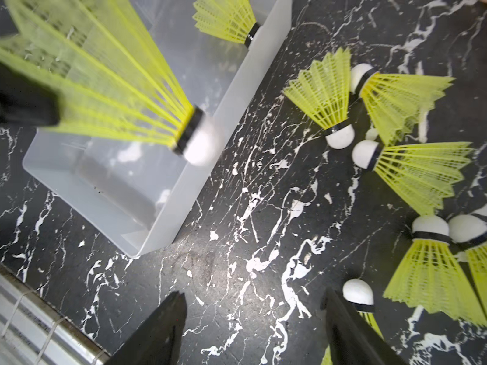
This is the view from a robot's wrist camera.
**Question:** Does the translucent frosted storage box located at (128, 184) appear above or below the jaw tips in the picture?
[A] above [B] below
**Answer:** [A]

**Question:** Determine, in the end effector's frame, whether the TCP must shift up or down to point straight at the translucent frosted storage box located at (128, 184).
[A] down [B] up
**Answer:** [A]

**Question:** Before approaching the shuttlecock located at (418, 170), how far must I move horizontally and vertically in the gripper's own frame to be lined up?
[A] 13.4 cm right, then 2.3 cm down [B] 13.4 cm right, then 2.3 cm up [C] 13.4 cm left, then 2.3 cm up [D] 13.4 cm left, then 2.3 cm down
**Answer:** [B]

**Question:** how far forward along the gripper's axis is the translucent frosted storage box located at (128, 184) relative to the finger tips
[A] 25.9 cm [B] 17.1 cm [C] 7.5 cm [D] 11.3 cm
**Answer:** [B]

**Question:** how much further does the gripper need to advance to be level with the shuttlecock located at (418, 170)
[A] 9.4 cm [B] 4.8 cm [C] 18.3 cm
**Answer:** [A]

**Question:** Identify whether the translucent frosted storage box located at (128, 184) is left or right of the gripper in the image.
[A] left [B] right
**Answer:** [A]

